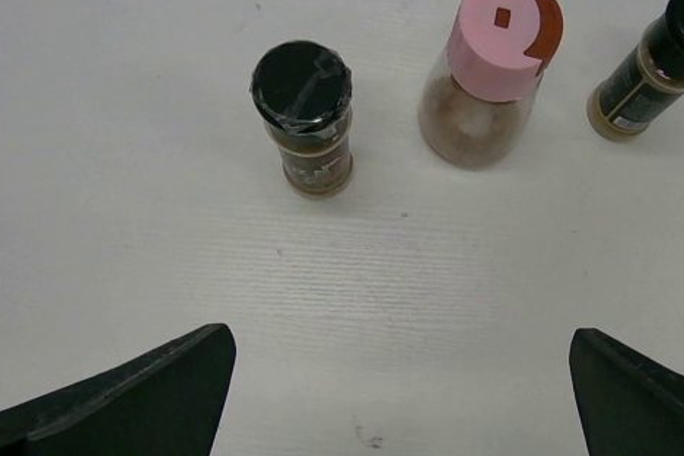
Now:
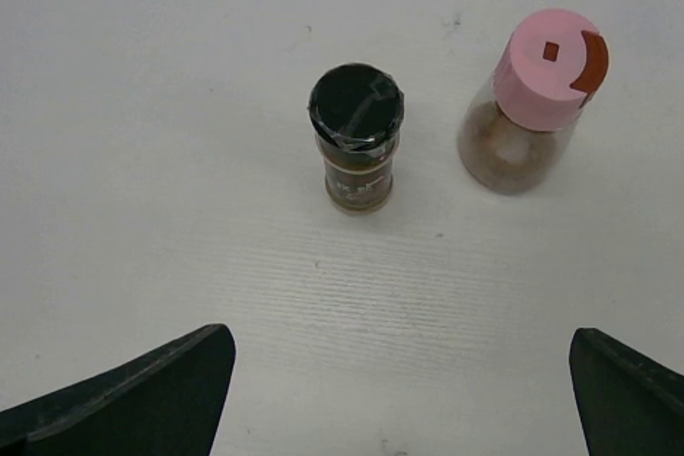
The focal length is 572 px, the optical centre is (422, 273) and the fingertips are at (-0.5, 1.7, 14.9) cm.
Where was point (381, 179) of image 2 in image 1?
[338, 161]
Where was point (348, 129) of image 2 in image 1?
[293, 111]
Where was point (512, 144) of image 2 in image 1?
[474, 117]
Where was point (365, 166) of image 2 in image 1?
[317, 148]
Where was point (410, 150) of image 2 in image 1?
[370, 129]
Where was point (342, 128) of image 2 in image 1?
[287, 110]
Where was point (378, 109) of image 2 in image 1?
[324, 88]
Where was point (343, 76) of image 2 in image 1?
[285, 55]
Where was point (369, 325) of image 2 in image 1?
[337, 311]
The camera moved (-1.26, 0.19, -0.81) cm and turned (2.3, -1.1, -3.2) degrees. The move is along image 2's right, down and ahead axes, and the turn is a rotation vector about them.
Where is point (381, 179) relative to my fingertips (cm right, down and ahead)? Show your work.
Same point in image 1: (338, 161)
Lens distortion: small
Corrected for the turn = (338, 161) rotated by (-2.3, 1.1, 3.2) degrees = (355, 181)
Parallax in x = 355 - 381 = -26 px
Pixels from centre = 355 - 422 = -67 px
Depth = (focal length * move right - pixels from centre * move ahead) / parallax = (572 * (-1.26) - (-67) * (-0.81)) / (-26) = (-720.72 - 54.27) / (-26) = -774.99 / (-26) = 29.8 cm
Right of the camera = (x - centre x) * depth / focal length = (381 - 422) * 29.8 / 572 = -2.1 cm
Down from the camera = (y - centre y) * depth / focal length = (179 - 273) * 29.8 / 572 = -4.9 cm
Offset = (right, down, depth) - fingertips = (-2.1, -4.9, 29.8) - (-0.5, 1.7, 14.9) = (-1.6, -6.6, 14.9) cm
Would the fingertips close on that exact spot? no
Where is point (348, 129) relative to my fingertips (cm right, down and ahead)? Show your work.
Same point in image 1: (293, 111)
Lens distortion: small
Corrected for the turn = (293, 111) rotated by (-2.3, 1.1, 3.2) degrees = (314, 130)
Parallax in x = 314 - 348 = -34 px
Pixels from centre = 314 - 422 = -108 px
Depth = (focal length * move right - pixels from centre * move ahead) / parallax = (572 * (-1.26) - (-108) * (-0.81)) / (-34) = (-720.72 - 87.48) / (-34) = -808.2 / (-34) = 23.8 cm
Right of the camera = (x - centre x) * depth / focal length = (348 - 422) * 23.8 / 572 = -3.1 cm
Down from the camera = (y - centre y) * depth / focal length = (129 - 273) * 23.8 / 572 = -6.0 cm
Offset = (right, down, depth) - fingertips = (-3.1, -6.0, 23.8) - (-0.5, 1.7, 14.9) = (-2.6, -7.7, 8.9) cm
Would the fingertips close on that exact spot? no
